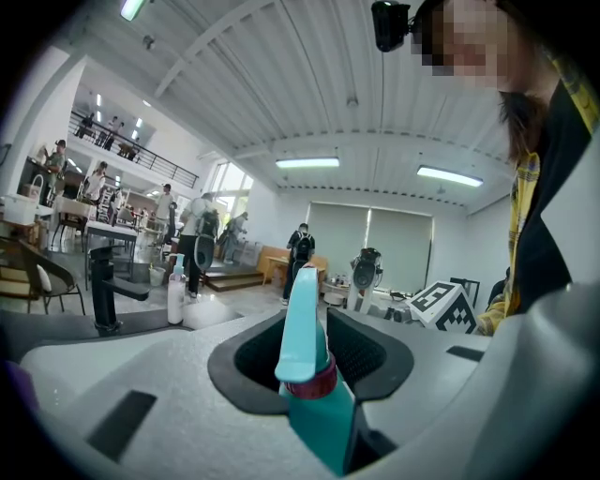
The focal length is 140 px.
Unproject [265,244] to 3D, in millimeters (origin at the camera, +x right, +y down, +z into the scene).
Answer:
(-1207, 153, 4431)

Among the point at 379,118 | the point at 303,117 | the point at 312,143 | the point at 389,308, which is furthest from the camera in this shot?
the point at 389,308

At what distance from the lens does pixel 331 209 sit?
4038 mm

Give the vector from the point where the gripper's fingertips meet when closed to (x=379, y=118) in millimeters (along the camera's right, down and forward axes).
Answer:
(1008, -1684, 1320)

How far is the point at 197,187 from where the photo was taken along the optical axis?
20.271ft

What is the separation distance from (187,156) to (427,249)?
10551 mm

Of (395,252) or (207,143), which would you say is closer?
(207,143)

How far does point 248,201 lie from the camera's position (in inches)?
191.50

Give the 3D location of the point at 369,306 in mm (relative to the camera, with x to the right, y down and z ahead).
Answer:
(1199, 1212, 2302)

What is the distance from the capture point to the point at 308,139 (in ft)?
6.859

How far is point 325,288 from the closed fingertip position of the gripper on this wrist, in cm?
370.5

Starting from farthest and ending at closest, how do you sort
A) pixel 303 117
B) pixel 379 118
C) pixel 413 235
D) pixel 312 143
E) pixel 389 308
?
1. pixel 413 235
2. pixel 389 308
3. pixel 312 143
4. pixel 303 117
5. pixel 379 118

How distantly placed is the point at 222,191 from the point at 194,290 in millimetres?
4973

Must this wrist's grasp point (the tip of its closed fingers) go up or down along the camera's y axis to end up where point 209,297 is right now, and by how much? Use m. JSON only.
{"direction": "down", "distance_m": 0.892}

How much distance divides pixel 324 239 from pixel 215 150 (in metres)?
3.506

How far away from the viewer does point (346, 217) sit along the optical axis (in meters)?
3.891

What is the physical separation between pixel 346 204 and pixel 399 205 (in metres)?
1.462

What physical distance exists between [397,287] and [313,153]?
3796mm

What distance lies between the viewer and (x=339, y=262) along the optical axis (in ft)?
12.464

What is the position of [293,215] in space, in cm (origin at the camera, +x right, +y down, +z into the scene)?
(-29.7, -74.3, 427.6)

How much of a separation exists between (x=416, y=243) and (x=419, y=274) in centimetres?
82.6

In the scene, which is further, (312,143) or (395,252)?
(395,252)

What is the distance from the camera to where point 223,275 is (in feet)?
8.786

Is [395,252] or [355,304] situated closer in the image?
[355,304]

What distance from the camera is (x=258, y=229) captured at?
4.594m

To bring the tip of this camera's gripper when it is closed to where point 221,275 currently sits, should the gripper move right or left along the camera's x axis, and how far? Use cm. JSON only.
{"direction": "left", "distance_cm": 169.0}

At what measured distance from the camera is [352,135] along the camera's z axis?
183.3 centimetres
